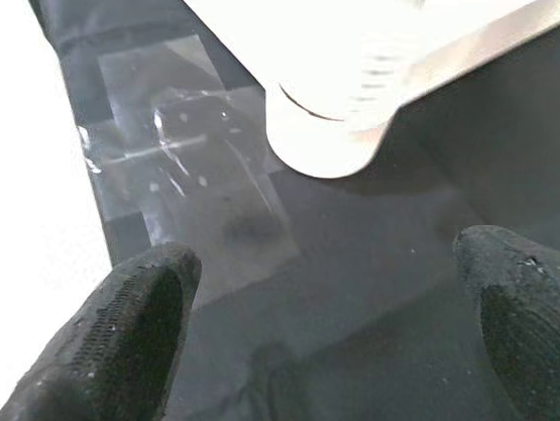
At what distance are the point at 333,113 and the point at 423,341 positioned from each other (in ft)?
0.346

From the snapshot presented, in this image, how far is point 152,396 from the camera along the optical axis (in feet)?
0.240

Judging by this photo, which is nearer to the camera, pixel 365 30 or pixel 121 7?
pixel 365 30

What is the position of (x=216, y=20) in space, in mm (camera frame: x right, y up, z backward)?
(-39, 119, -258)

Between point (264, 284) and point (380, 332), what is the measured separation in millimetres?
55

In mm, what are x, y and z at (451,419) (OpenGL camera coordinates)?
(69, -84, -160)

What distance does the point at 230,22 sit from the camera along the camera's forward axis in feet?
0.805

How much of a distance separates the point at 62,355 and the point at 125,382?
1.0 centimetres

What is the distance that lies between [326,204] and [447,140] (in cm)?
8.5

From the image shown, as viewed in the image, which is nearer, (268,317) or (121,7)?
(268,317)

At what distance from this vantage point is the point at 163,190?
0.681 feet

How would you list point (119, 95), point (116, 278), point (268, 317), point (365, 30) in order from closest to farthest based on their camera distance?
1. point (116, 278)
2. point (365, 30)
3. point (268, 317)
4. point (119, 95)

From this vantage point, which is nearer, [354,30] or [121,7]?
[354,30]

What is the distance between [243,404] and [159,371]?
0.311 feet

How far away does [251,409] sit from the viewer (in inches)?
6.20

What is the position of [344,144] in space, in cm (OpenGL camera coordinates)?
(3.0, 3.0, -18.7)

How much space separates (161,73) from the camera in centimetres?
24.9

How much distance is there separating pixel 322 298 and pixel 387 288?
0.031m

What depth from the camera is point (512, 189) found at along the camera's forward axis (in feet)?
0.711

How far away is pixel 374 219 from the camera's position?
20.4 cm

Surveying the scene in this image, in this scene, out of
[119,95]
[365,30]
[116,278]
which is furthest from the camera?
[119,95]

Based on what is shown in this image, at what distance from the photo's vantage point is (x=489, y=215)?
20.8cm

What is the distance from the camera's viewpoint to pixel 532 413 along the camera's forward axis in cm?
6.8
